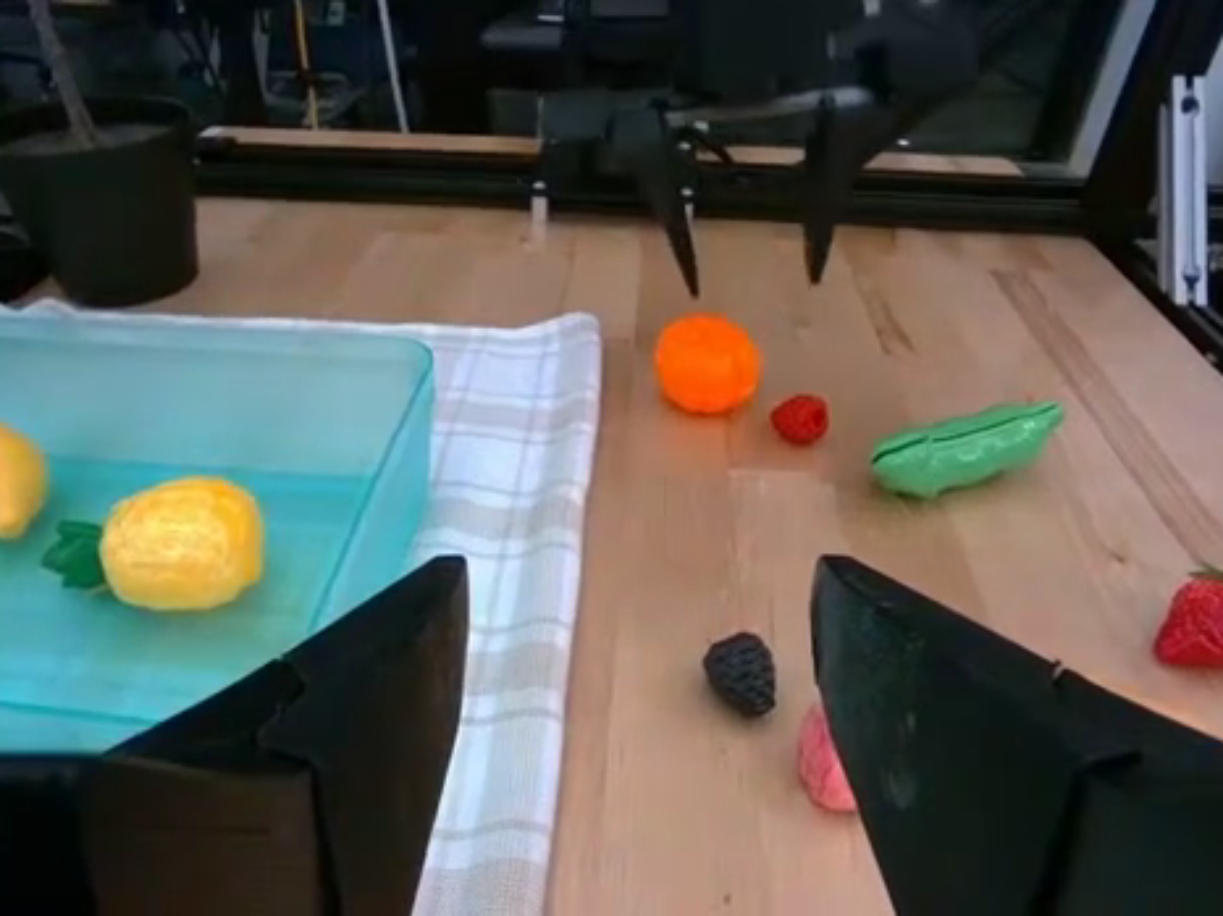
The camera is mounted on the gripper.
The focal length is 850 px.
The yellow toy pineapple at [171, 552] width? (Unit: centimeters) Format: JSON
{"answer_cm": 4.0}
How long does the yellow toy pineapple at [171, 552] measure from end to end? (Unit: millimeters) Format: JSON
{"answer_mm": 77}
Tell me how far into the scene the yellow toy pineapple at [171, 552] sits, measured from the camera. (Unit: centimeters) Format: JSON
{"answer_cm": 28.3}
